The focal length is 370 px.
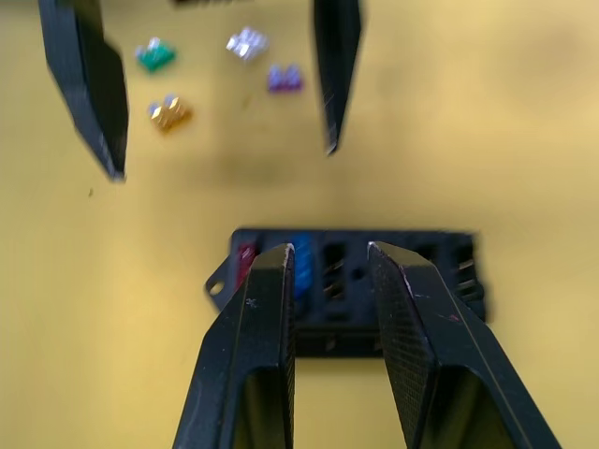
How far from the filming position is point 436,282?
0.234 feet

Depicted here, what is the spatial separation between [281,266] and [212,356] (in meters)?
0.024

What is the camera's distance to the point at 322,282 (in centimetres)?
12.4

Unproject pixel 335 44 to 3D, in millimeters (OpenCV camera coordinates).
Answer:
(12, -57, 118)

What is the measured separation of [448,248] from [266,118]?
4.24 inches

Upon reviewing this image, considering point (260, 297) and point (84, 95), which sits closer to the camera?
point (260, 297)

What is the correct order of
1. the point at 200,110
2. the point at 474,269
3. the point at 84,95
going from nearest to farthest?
the point at 84,95
the point at 474,269
the point at 200,110

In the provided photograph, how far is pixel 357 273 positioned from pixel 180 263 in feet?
0.243

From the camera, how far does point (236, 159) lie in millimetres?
175

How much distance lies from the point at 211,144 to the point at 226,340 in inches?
5.22

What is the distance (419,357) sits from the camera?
62 millimetres

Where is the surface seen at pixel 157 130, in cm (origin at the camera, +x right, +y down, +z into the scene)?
(-6.9, -4.5, 18.0)

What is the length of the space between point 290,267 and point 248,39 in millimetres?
169

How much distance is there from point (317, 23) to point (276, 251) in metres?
0.082

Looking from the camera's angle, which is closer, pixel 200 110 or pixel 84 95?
pixel 84 95

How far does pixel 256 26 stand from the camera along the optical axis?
21.0 cm

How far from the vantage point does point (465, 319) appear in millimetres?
65

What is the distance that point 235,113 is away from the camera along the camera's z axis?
186 mm

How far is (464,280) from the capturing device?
13.0 centimetres

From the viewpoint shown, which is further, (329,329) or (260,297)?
(329,329)

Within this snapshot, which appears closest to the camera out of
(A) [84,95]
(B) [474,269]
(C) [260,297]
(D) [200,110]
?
(C) [260,297]

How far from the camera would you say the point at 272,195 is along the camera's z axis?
0.168m

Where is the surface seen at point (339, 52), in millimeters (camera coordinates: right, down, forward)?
(13, -54, 118)
